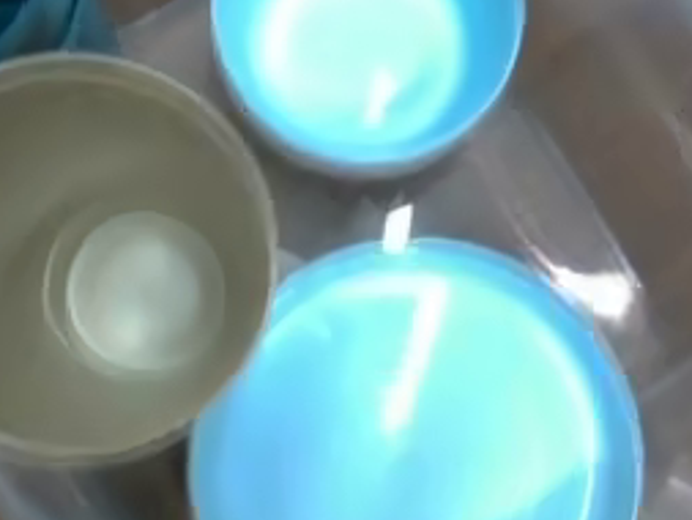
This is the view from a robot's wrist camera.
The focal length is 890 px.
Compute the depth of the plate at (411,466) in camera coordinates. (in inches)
about 15.1 inches

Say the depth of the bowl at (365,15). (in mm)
about 376 millimeters

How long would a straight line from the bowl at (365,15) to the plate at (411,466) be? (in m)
about 0.191 meters

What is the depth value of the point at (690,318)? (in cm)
about 41.6 centimeters

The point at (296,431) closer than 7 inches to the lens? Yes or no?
no

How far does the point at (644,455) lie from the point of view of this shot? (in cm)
about 40.7 centimeters

